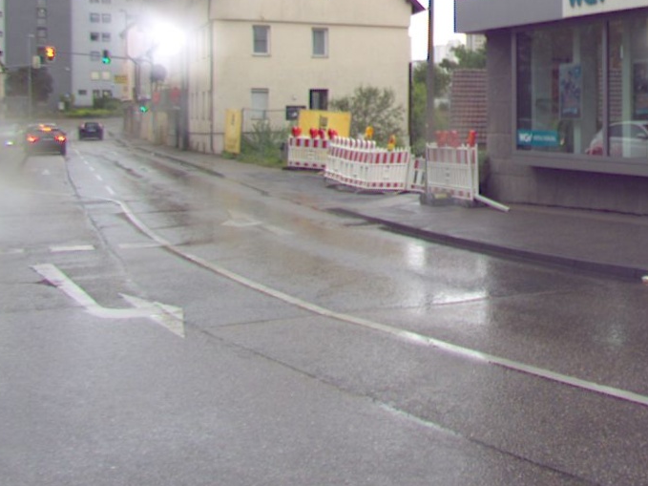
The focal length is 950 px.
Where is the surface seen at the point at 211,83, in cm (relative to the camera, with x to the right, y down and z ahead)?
(-504, -715, 4561)

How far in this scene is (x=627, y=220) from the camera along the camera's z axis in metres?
13.7

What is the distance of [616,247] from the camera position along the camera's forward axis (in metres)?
11.3

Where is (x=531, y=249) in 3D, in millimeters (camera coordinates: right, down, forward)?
(2552, 115, 11683)

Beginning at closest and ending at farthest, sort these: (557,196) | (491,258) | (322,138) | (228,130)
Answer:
(491,258) < (557,196) < (322,138) < (228,130)

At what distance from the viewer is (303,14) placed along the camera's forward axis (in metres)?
45.9

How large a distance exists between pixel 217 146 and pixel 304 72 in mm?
5269

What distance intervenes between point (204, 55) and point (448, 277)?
33.1 metres

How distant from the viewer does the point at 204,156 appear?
48.6 meters

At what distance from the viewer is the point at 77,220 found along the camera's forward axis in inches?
720

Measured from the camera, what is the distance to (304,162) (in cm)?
3122

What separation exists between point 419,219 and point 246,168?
2199 cm

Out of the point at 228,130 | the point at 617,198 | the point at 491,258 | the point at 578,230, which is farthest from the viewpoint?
the point at 228,130

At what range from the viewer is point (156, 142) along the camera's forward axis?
69445mm

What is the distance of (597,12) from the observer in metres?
13.3

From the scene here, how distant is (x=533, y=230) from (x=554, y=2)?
3599 millimetres

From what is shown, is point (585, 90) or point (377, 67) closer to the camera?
point (585, 90)

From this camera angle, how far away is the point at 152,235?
1549 centimetres

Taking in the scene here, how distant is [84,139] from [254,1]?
3888 centimetres

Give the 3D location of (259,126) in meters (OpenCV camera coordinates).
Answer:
(-2.56, -4.72, 40.87)

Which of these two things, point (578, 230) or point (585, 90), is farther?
point (585, 90)

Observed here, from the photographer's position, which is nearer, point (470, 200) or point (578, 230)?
point (578, 230)

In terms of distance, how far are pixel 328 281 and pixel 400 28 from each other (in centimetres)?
1255
